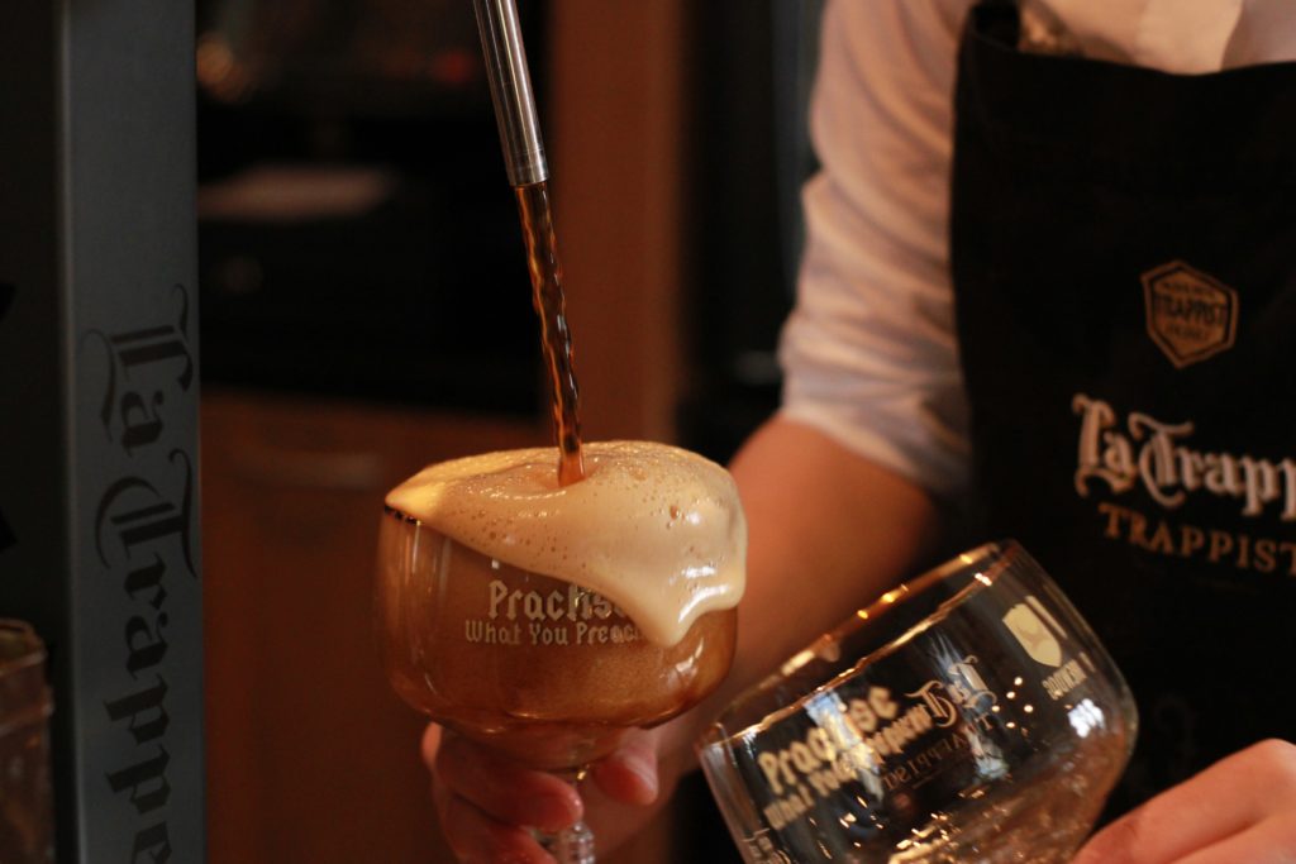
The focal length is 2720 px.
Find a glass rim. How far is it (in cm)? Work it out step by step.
Location: (871, 611)
Opposite edges: (697, 749), (1016, 542)
Size in pixels = sqrt((1016 - 697)^2 + (749 - 542)^2) = 380 px
True size ≈ 9.0 cm
Distance = focal length * true size / size in pixels = 2720 * 9.0 / 380 = 64.4 cm
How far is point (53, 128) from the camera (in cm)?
51.7
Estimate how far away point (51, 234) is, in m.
0.521
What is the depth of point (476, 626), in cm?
57.0
